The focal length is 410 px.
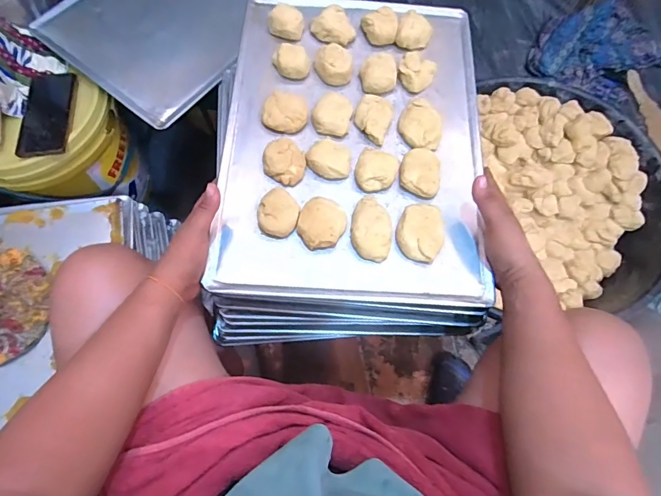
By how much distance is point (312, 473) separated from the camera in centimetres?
34.9

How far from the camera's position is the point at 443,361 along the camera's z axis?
0.845 m

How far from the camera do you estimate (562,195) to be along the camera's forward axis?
895mm

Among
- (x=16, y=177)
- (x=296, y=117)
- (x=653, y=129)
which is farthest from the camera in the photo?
(x=653, y=129)

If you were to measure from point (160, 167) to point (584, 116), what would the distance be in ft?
3.288

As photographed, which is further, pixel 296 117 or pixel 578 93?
pixel 578 93

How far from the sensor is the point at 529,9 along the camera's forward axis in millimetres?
1222

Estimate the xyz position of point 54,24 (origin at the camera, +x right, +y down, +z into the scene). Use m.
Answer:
(-0.489, -0.393, 0.703)

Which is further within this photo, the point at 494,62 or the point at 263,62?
the point at 494,62

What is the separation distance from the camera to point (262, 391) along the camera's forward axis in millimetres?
484

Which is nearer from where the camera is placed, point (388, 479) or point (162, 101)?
point (388, 479)

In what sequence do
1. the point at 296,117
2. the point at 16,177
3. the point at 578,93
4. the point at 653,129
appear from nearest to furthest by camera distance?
the point at 296,117 → the point at 16,177 → the point at 578,93 → the point at 653,129

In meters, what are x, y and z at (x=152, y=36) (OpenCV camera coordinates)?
(-0.318, -0.375, 0.713)

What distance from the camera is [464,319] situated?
49.9cm

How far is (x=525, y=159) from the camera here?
932 millimetres

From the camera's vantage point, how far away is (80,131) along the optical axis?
2.149ft

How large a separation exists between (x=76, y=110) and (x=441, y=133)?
1.939 ft

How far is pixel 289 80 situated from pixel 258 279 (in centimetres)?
29.2

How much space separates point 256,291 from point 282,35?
1.222 ft

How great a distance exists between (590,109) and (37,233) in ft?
3.791

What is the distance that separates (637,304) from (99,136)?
3.305 feet

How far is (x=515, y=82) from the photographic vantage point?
0.932 meters

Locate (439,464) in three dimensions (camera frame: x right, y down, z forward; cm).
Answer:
(11.3, 22.6, 42.4)
